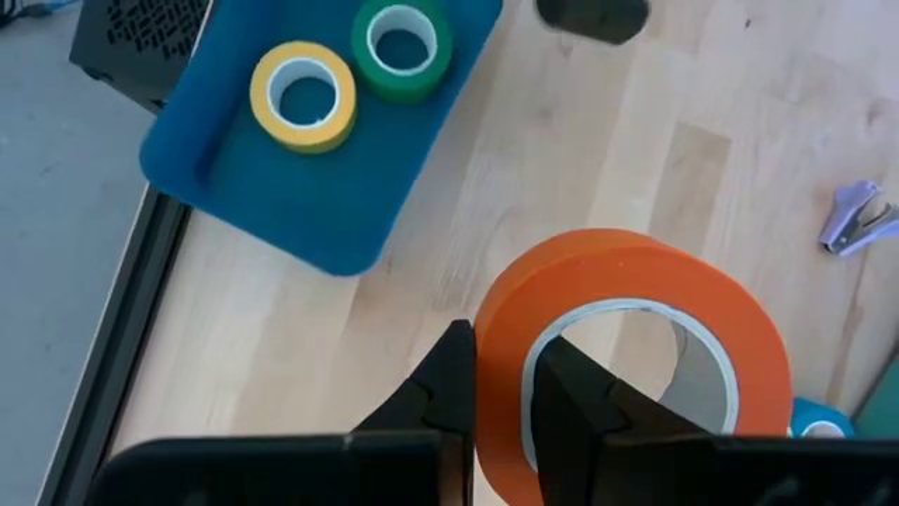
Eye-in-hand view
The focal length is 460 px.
If the orange tape roll at x=597, y=271 stays put, which way does the yellow tape roll at x=298, y=61 go to reach it, right or left? Answer: Right
Take the yellow tape roll at x=298, y=61 as the reference point: in the frame, is the orange tape roll at x=597, y=271 up or down from it? Answer: Down
To get the orange tape roll at x=597, y=271 over to the yellow tape roll at x=298, y=61, would it have to move closer to the camera or farther from the camera? Answer: Farther
